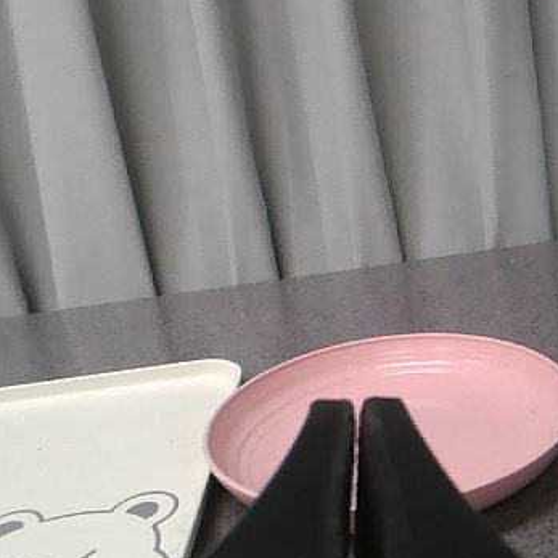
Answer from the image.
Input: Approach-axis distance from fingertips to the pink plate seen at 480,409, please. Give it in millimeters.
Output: 287 mm.
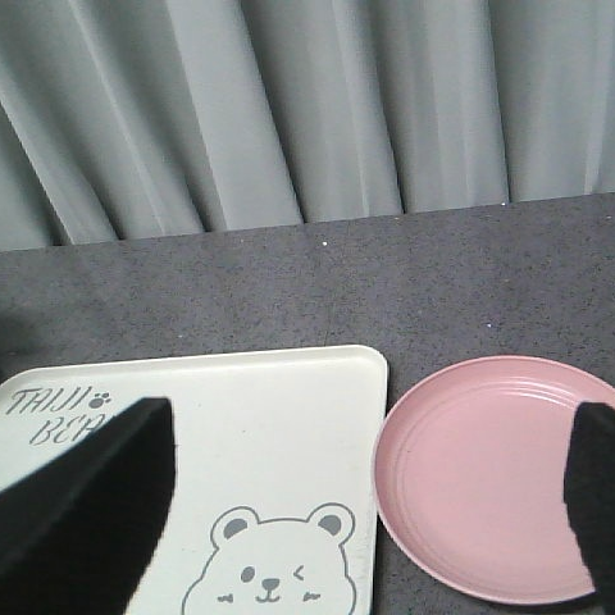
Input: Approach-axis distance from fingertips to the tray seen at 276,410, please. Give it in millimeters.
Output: 366 mm.
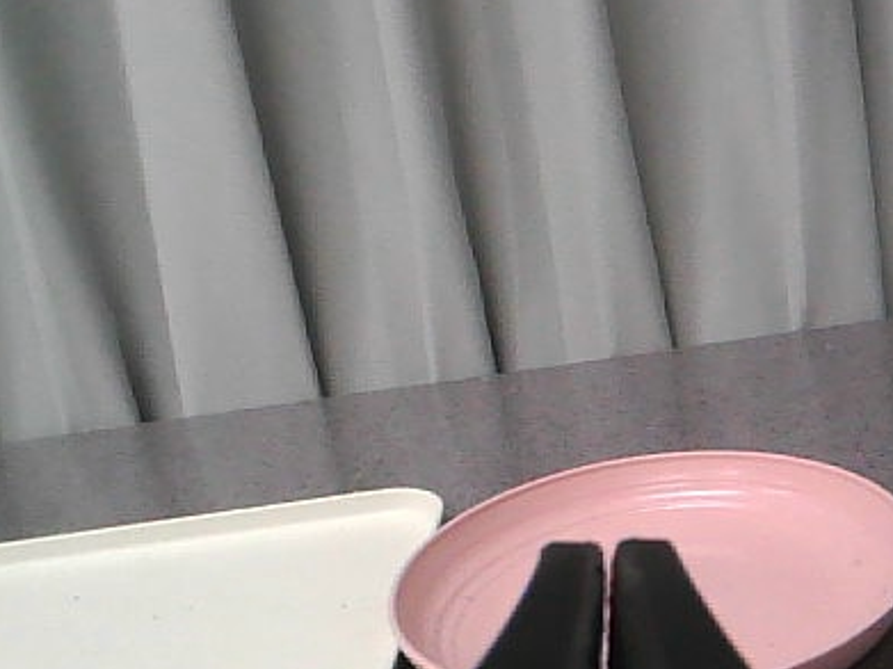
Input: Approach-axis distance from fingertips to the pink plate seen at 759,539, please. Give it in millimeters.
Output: 304 mm.
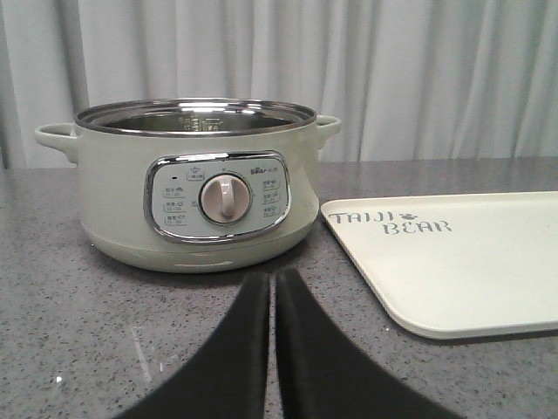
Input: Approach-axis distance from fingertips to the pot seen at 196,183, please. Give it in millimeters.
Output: 214 mm.
